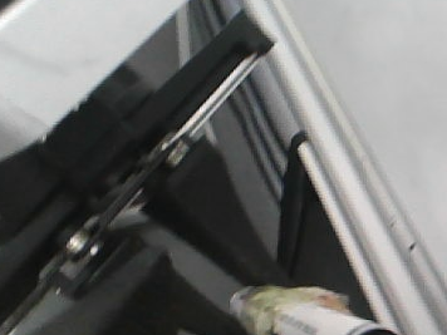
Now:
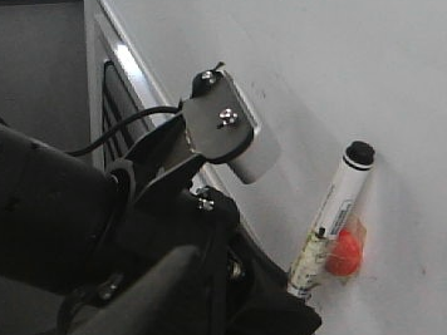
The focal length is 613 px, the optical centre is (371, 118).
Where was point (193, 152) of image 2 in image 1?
moved
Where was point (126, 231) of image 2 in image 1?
moved
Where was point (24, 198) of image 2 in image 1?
moved
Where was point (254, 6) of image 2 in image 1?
out of view
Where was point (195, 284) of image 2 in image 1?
on the gripper
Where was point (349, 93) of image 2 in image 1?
out of view
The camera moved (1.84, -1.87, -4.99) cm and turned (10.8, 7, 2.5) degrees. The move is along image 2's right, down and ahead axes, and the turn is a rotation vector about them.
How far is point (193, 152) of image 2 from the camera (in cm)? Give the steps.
Match in image 1: it moved, so can't triangulate
Estimated depth: about 27.3 cm
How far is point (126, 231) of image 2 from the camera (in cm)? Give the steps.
Match in image 1: it moved, so can't triangulate
Estimated depth: about 26.0 cm
